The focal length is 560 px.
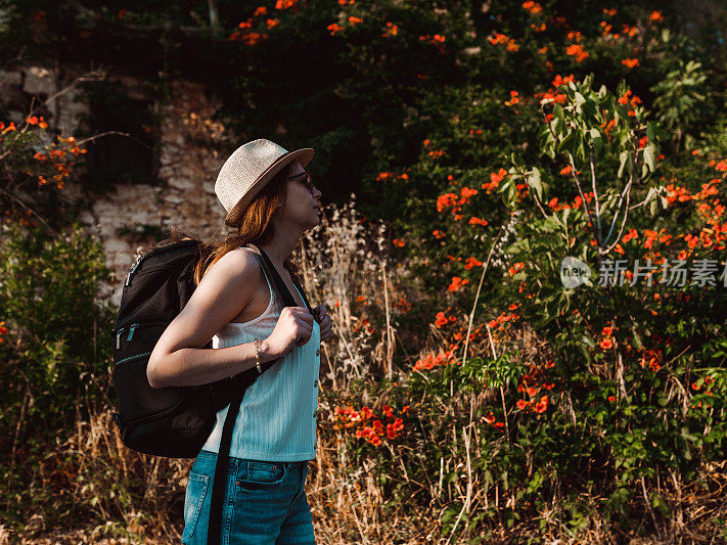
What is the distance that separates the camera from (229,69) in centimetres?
656

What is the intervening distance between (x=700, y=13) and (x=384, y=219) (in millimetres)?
5342

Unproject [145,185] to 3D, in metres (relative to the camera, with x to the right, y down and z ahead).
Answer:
(-2.45, -0.98, 6.34)

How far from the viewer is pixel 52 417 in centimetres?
338

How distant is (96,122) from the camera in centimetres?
632

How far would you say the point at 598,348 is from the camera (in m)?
2.93

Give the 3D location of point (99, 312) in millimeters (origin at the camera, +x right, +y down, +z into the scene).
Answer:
(-1767, 268, 3791)

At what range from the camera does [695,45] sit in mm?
6264

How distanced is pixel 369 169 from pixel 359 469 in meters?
3.87

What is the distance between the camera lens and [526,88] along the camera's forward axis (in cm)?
579

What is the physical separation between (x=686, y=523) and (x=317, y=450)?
6.12 feet

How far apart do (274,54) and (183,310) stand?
19.0 ft

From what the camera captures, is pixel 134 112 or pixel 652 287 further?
pixel 134 112

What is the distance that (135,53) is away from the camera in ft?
21.5

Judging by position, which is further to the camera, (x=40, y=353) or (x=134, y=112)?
(x=134, y=112)

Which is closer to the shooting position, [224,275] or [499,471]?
[224,275]

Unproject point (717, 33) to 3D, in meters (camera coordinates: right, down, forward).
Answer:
(4.49, -3.04, 6.97)

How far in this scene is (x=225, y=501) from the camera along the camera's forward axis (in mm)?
1262

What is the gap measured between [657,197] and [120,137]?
228 inches

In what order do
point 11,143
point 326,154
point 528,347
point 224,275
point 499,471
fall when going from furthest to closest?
point 326,154 → point 11,143 → point 528,347 → point 499,471 → point 224,275

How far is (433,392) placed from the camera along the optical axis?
274 cm

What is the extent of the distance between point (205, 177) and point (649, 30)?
551 cm

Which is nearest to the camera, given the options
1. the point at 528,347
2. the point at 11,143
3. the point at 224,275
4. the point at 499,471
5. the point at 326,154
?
the point at 224,275
